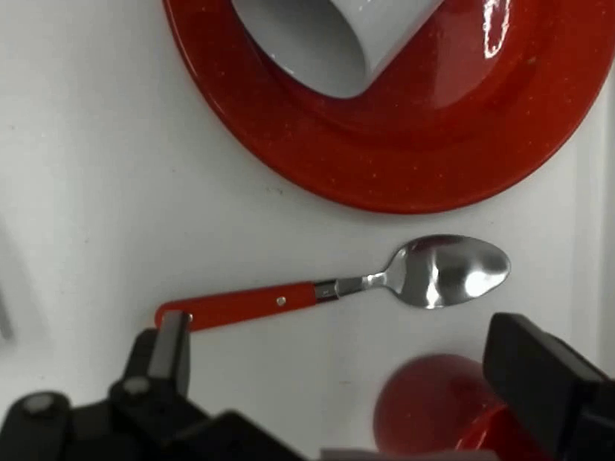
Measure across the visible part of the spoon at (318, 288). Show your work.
Real span: about 20.6 cm
Opposite edges: (156, 311), (509, 261)
Span in the image = sqrt((509 - 156)^2 + (311 - 261)^2) = 357 px
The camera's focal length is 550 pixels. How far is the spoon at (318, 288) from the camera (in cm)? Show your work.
Distance = focal length * real span / span in the image = 550 * 20.6 / 357 = 31.7 cm
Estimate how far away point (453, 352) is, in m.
0.319
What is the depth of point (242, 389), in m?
0.296
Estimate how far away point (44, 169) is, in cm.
26.7
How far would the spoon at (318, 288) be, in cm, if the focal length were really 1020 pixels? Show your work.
Distance = focal length * real span / span in the image = 1020 * 20.6 / 357 = 58.9 cm
